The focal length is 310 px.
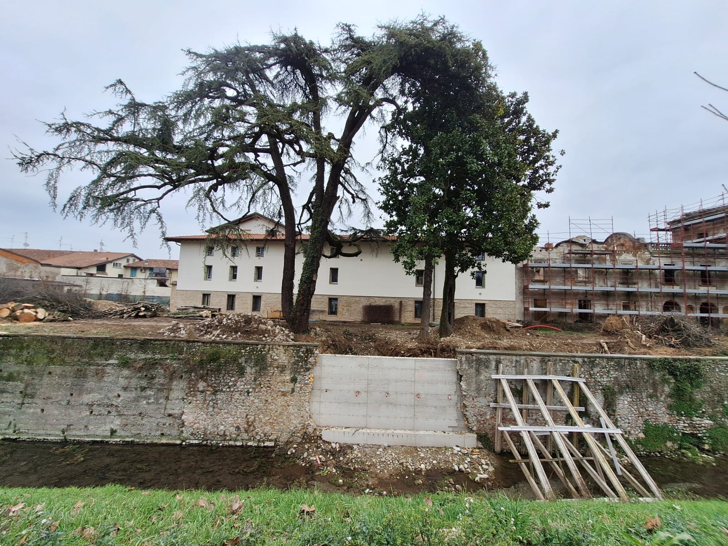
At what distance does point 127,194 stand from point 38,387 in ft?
22.2

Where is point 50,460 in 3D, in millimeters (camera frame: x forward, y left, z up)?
(8172, 8386, -5005)

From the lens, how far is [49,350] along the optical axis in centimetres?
955

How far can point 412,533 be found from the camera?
10.2 ft

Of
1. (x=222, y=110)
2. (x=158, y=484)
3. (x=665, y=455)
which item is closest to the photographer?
(x=158, y=484)

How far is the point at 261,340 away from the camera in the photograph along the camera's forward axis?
10781 mm

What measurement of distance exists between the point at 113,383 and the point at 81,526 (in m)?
7.82

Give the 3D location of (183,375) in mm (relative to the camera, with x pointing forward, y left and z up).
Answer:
(9359, 5523, -3141)

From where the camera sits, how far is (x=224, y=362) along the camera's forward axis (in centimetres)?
934

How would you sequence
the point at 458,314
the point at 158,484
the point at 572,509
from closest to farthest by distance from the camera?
the point at 572,509
the point at 158,484
the point at 458,314

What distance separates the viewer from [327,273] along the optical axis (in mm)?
22703

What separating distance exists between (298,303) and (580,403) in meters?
10.6

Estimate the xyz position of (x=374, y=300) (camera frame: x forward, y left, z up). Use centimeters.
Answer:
(2220, -74, -200)

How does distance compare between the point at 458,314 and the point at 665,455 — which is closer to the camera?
the point at 665,455

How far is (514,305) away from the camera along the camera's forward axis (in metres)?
21.1

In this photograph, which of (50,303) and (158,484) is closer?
(158,484)

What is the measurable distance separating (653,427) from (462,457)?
584 cm

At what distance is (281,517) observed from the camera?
11.9 feet

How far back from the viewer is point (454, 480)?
781 cm

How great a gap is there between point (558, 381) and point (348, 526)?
8494mm

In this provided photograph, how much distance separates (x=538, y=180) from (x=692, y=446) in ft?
36.5

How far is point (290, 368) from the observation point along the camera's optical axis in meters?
9.37

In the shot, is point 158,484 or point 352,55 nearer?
point 158,484
